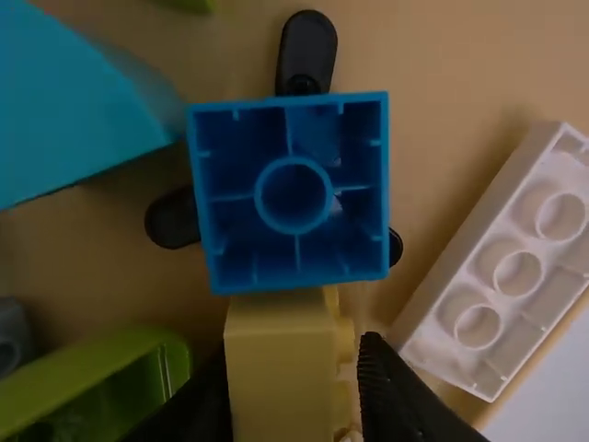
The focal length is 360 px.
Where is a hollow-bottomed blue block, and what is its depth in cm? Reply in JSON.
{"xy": [291, 169], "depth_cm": 6.5}
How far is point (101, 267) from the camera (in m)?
0.089
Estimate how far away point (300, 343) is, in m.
0.064
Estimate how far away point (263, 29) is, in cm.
7.9
